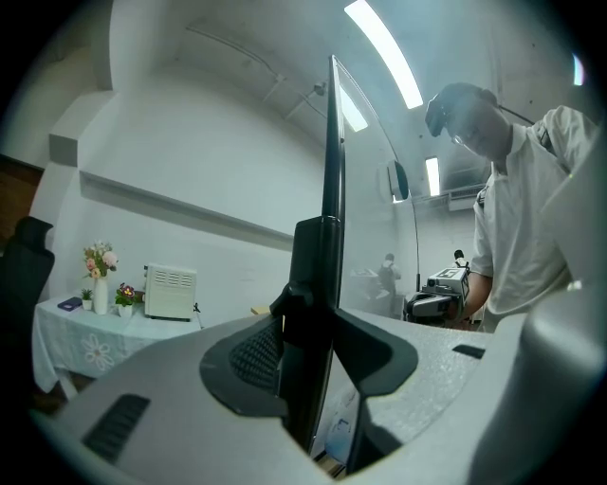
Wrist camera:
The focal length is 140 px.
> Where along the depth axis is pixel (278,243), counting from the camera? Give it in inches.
About 62.2 in
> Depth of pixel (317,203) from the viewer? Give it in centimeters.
About 198.6 cm
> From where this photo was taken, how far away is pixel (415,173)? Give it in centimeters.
About 262.7 cm
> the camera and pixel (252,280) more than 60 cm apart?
Yep
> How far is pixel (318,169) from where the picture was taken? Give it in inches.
About 81.3 in
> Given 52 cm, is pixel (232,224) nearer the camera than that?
Nope
